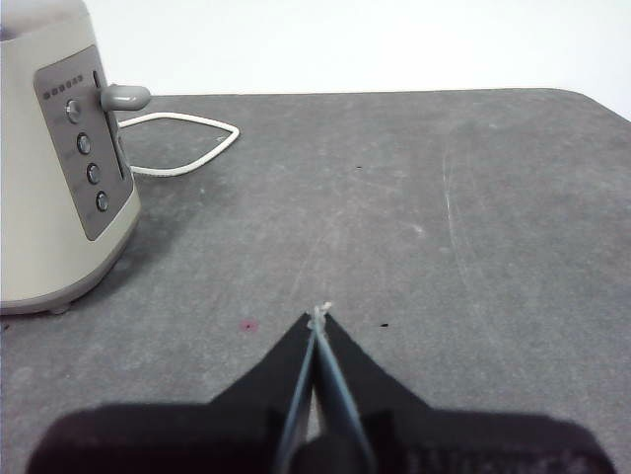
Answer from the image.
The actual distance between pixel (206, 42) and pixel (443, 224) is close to 49.6 centimeters.
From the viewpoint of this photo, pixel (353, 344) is 10.8 centimeters away.
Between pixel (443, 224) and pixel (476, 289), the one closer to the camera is pixel (476, 289).
